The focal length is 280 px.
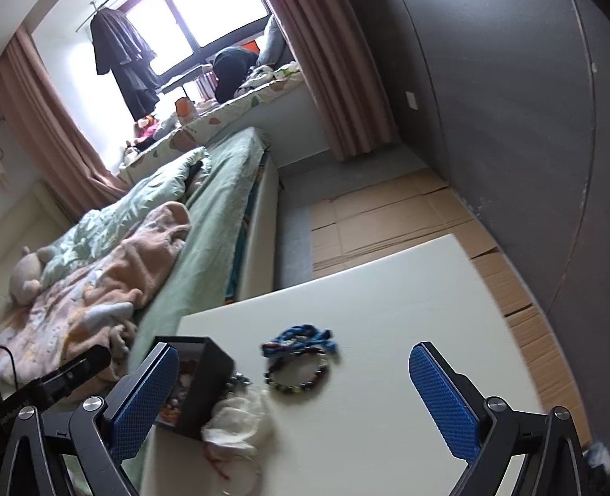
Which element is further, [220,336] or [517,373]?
[220,336]

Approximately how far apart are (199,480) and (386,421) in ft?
0.685

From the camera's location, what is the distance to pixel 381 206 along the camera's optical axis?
3.965 feet

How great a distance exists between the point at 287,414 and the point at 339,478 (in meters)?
0.088

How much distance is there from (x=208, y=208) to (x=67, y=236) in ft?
4.149

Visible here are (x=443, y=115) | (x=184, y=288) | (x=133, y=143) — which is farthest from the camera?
(x=133, y=143)

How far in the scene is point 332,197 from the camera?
1437 millimetres

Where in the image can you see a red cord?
(214, 462)

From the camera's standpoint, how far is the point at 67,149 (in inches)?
54.09

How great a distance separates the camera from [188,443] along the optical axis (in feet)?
0.791

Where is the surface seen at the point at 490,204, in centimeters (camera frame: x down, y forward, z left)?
(-15.7, 77.2, -62.6)

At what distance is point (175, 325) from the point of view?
42.3 cm

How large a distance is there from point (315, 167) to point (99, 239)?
4.467ft

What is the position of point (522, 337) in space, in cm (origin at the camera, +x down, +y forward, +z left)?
(22.3, 53.7, -58.5)

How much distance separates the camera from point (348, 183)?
147.9 cm

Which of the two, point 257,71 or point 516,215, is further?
point 257,71

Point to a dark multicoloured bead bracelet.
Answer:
[298, 375]

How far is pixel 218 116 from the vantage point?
1.545m

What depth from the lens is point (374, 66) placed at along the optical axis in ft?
4.354
